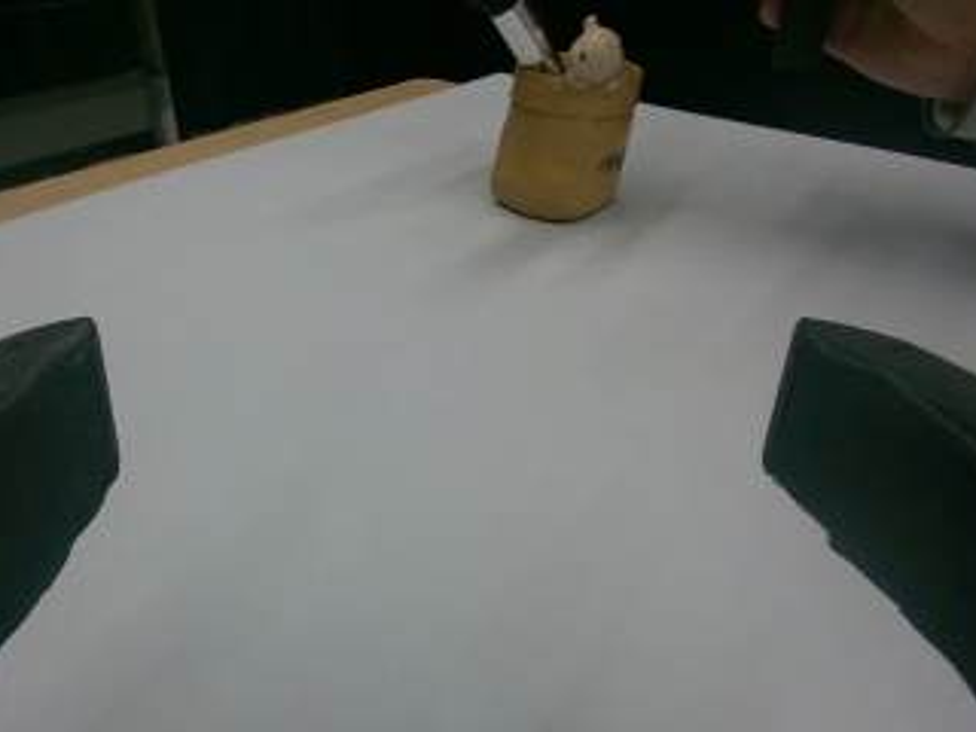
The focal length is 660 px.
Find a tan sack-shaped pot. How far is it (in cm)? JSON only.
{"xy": [562, 150], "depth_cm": 36.4}
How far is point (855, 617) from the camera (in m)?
0.183
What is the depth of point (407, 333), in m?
0.294
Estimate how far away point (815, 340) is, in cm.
7.5
